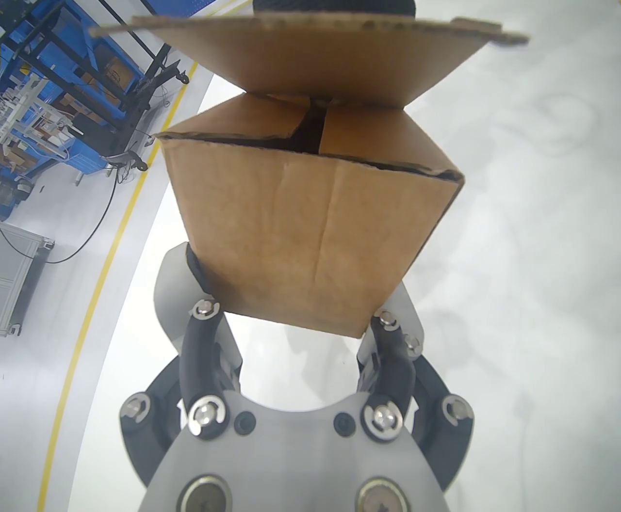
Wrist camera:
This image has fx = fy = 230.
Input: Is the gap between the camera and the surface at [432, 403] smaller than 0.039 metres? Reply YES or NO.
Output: NO
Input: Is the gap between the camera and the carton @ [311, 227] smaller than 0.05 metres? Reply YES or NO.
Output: NO
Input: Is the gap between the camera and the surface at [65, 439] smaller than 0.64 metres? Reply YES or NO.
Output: NO
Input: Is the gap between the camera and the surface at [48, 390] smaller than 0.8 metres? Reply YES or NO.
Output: NO
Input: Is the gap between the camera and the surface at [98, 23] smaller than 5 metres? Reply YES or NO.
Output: YES
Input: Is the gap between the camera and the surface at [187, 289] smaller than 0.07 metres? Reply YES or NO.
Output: NO
